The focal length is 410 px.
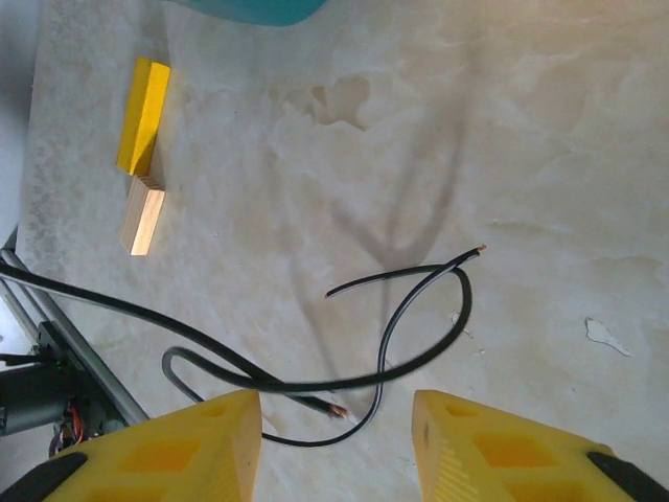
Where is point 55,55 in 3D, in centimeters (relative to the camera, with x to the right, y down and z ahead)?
(-32.5, -23.3, 47.4)

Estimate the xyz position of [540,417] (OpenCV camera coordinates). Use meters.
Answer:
(0.080, 0.063, 0.159)

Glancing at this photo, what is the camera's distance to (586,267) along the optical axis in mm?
149

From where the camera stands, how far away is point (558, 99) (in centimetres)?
15.4

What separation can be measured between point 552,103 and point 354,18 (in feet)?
0.368

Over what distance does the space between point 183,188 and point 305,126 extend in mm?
127

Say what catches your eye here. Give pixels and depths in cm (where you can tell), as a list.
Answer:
- counter (523, 137): 16.2 cm
- teal bin (252, 9)

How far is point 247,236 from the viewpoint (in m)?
0.266

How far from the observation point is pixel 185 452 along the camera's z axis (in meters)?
0.069

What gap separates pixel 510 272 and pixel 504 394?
0.050 meters

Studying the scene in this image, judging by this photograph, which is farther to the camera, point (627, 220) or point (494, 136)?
point (494, 136)

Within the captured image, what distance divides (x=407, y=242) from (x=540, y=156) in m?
0.067

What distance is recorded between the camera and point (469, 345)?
6.93 inches

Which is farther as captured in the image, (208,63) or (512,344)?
(208,63)

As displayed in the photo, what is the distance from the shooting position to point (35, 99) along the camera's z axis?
524 mm

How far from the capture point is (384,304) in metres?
0.203

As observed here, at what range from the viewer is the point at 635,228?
0.459ft
